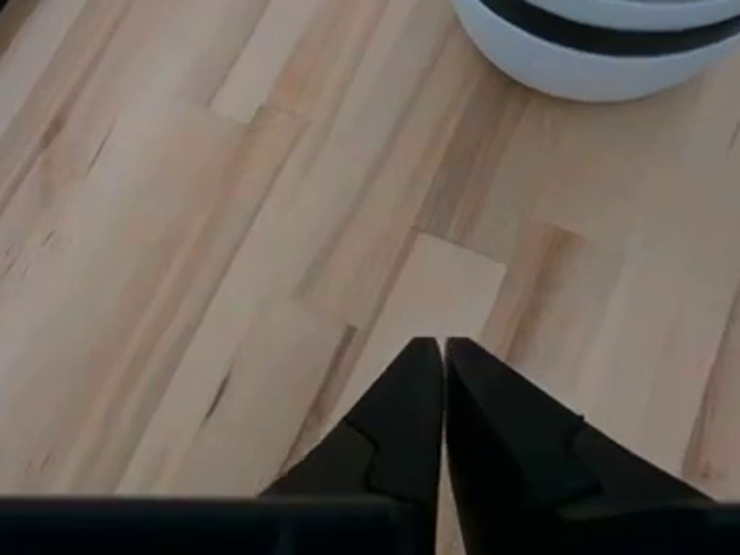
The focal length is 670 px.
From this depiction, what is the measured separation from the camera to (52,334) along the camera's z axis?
29.5 centimetres

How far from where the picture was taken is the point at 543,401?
0.08m

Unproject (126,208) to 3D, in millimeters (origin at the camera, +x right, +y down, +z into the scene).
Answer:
(-112, -32, 309)

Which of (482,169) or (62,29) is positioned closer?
(482,169)

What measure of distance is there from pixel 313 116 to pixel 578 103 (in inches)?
4.89

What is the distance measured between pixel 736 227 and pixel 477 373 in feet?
0.80

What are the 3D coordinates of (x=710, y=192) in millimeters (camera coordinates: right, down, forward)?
(151, -38, 288)

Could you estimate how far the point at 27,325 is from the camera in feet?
0.98

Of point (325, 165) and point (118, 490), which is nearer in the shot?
point (118, 490)

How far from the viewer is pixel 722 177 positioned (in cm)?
28.9

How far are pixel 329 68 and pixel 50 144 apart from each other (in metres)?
0.14

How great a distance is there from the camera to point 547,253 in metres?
0.29

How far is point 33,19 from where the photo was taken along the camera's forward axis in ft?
1.13

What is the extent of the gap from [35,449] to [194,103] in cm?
16.9

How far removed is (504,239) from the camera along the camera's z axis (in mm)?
290

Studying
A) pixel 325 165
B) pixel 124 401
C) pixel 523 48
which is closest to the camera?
pixel 523 48

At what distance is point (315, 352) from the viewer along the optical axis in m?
0.28

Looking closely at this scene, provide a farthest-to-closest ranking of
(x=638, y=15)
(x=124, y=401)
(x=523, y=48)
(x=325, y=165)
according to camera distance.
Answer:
(x=325, y=165)
(x=124, y=401)
(x=523, y=48)
(x=638, y=15)

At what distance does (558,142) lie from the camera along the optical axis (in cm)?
30.0

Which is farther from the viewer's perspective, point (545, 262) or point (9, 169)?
point (9, 169)

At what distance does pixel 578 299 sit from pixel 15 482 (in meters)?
0.25

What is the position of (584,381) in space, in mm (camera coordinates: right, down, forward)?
(88, 42, 270)

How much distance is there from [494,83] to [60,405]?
241 mm
